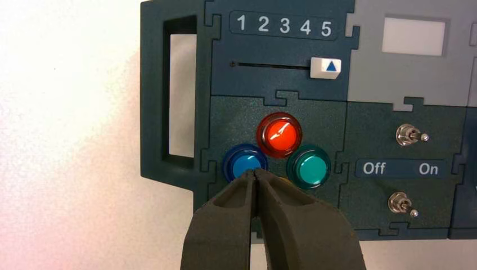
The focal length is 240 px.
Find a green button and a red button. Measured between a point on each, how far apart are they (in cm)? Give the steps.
Green button: pixel (309, 167), depth: about 17.0 cm
Red button: pixel (279, 135), depth: about 16.6 cm
Gap across the image: about 3.1 cm
Depth gap = 17.0 - 16.6 = 0.4 cm
Distance = sqrt(gap across the image^2 + depth gap^2) = sqrt(3.1^2 + 0.4^2) = 3.1 cm
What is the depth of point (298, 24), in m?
0.167
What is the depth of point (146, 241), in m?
0.261
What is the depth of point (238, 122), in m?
0.170
